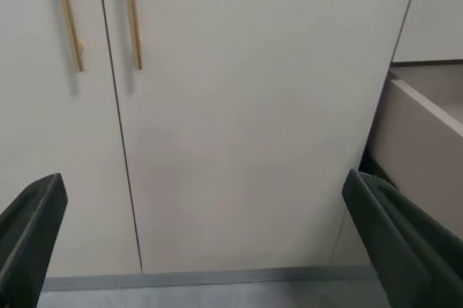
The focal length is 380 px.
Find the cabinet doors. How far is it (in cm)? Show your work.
Position in the image: (192, 126)
Edges: (124, 130), (367, 130)
Apparent size = 367 - 124 = 243 px
Physical size ~ 40.4 cm
Depth = focal length * physical size / apparent size = 380 * 40.4 / 243 = 63.2 cm
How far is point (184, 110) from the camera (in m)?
0.595
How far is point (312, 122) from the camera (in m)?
0.614
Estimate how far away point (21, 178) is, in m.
0.665
